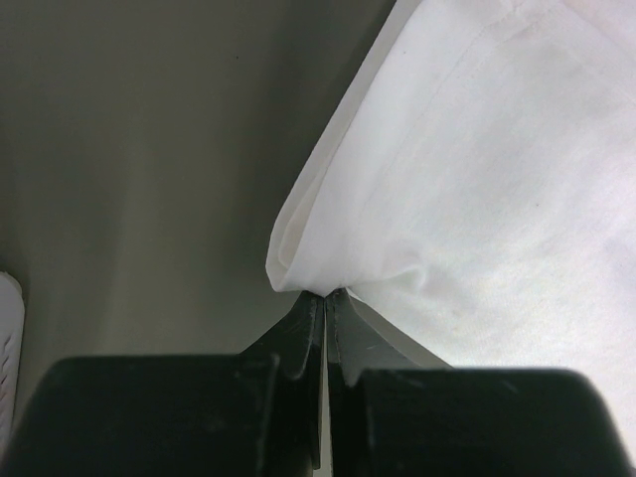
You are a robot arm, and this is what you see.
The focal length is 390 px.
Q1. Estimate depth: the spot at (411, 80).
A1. 12.1 cm

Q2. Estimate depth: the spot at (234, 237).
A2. 14.6 cm

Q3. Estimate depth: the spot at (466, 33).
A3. 11.5 cm

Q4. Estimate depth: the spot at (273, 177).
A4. 13.6 cm

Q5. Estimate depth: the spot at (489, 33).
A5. 11.4 cm

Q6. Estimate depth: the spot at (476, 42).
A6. 11.6 cm

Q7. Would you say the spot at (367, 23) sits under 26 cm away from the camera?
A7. yes

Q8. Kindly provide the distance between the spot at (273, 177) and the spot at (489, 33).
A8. 8.1 cm

